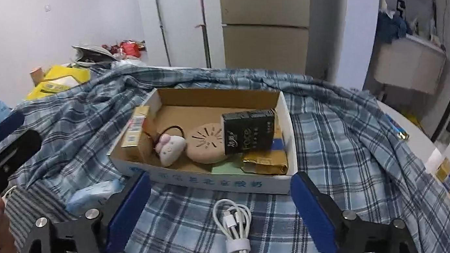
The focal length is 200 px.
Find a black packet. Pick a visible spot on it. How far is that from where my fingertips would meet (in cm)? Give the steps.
Where the fingertips would meet: at (220, 173), depth ≈ 12.9 cm
Black packet: at (247, 131), depth ≈ 23.2 cm
Forward = object depth - fingertip depth = 23.2 - 12.9 = 10.3 cm
Right of the fingertips ≈ 3.3 cm
Down from the fingertips ≈ -2.2 cm
Distance = √(forward² + right² + down²) = √(10.3² + 3.3² + (-2.2)²) = 11.0 cm
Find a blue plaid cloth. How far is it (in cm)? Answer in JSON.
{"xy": [350, 151], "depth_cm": 26.3}
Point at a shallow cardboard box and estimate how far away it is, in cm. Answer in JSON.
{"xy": [187, 109], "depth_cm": 38.1}
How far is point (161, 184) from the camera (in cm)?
24.7
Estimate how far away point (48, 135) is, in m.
0.290
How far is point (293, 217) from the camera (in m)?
0.200
